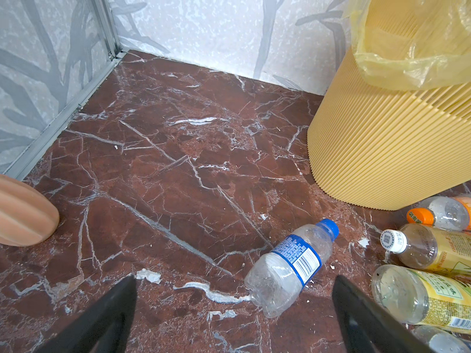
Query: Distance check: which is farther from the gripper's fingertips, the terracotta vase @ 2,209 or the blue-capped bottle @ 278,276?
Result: terracotta vase
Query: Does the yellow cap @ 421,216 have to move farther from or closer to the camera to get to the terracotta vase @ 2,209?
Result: closer
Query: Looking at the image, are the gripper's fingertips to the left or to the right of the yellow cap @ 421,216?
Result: left
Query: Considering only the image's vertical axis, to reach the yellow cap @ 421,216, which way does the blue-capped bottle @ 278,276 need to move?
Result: up
